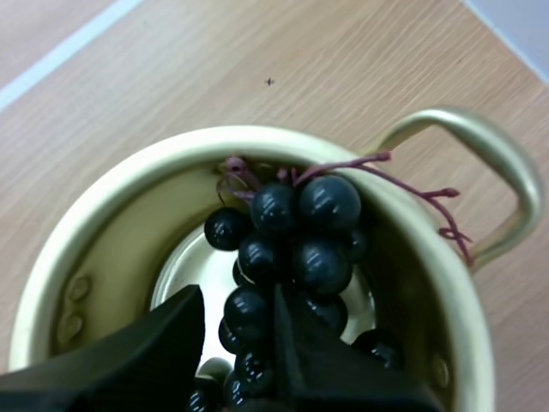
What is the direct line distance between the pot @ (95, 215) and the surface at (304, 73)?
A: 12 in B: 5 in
B

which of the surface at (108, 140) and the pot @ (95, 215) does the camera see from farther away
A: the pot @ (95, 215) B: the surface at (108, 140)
B

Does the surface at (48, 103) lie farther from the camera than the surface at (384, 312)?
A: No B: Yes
B

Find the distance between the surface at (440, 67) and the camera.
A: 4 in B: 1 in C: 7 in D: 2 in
C

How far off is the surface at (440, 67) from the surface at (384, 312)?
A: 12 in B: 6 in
B

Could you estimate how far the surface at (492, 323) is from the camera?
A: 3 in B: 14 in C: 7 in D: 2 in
C

